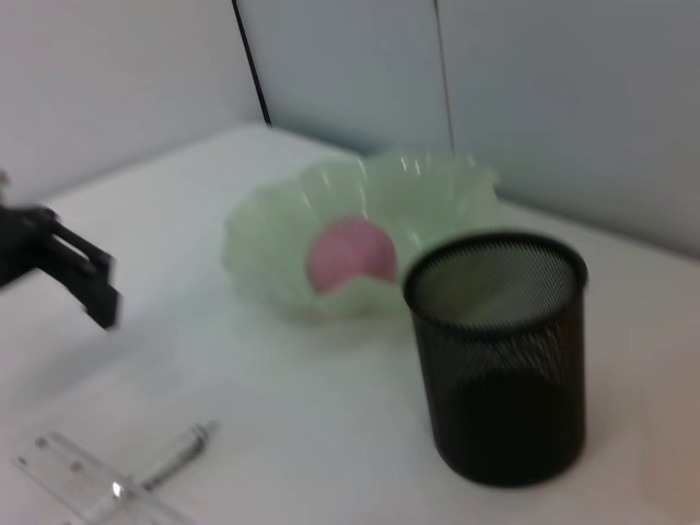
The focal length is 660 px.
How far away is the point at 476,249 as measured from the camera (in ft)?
1.11

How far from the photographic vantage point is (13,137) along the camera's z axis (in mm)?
752

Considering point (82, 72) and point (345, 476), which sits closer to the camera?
point (345, 476)

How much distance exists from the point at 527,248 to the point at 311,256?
183 millimetres

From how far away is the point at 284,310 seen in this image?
495 millimetres

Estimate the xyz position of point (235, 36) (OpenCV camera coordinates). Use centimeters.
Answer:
(-15.5, -29.0, 85.0)

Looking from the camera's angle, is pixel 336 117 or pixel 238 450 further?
pixel 336 117

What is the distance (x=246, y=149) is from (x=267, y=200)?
0.29 metres

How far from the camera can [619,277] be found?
1.485 feet

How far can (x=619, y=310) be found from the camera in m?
0.42

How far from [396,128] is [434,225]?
0.17m

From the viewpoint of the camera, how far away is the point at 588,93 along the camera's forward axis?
1.545 feet

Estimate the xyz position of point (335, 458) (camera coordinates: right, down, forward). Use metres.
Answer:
(-0.012, 0.106, 0.362)

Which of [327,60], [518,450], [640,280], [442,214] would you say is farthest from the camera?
[327,60]

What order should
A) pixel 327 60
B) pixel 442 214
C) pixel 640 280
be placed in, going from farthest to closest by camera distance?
1. pixel 327 60
2. pixel 442 214
3. pixel 640 280

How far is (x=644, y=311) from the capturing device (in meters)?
0.42

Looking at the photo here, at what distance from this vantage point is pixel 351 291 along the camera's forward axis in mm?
416

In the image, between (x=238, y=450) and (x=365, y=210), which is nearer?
(x=238, y=450)

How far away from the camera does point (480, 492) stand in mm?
325

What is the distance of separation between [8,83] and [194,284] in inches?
14.54

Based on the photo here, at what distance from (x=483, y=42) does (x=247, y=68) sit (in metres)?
0.43

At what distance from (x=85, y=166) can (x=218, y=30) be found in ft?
0.77

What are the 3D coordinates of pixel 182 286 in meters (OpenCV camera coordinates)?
(-0.147, 0.018, 0.555)
